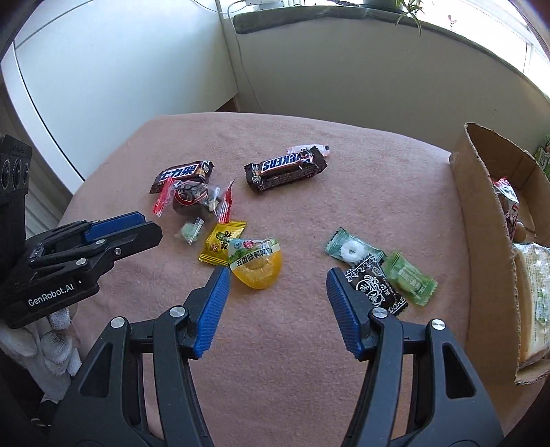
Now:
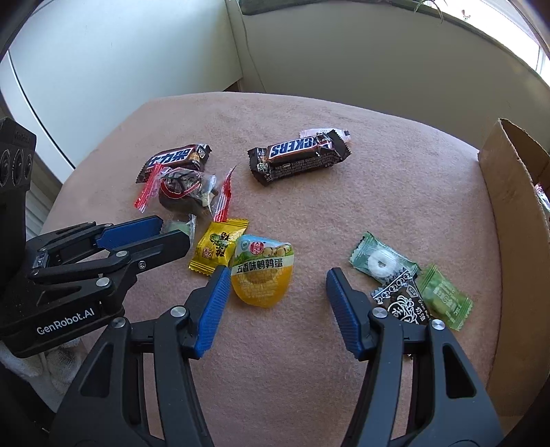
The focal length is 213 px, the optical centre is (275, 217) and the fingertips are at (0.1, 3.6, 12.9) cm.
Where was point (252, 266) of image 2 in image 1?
[250, 257]
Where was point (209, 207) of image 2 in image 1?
[215, 212]
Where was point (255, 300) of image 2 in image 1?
[254, 282]
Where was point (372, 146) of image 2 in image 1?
[349, 157]
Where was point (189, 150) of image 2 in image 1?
[196, 165]
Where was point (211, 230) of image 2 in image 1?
[217, 229]
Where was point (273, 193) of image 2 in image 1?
[265, 200]
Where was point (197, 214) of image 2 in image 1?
[204, 217]
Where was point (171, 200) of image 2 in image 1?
[183, 206]
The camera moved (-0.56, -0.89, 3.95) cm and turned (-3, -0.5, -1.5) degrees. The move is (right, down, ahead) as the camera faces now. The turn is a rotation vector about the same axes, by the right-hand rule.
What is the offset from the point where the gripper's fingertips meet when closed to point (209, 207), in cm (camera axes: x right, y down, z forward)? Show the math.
Same point in image 1: (215, 212)
Lens distortion: small
With the camera's turn undone = (215, 212) rotated by (3, 0.5, 1.5) degrees = (217, 199)
Shift in x = 217 − 209 = 8 px, too small to triangulate
Depth by eye ≈ 14.4 cm
Right of the camera ≈ -4.7 cm
Down from the camera ≈ -0.7 cm
Offset = (right, down, depth) − fingertips = (-4.7, -0.7, 14.4) − (0.1, 3.6, 12.9) = (-4.8, -4.3, 1.5) cm
Would the fingertips close on that exact spot? no
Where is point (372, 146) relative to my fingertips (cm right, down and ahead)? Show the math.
Same point in image 1: (349, 157)
Lens distortion: too large to triangulate
Depth by eye ≈ 17.7 cm
Right of the camera ≈ 9.1 cm
Down from the camera ≈ -6.7 cm
Offset = (right, down, depth) − fingertips = (9.1, -6.7, 17.7) − (0.1, 3.6, 12.9) = (9.0, -10.3, 4.8) cm
Would the fingertips close on that exact spot? no
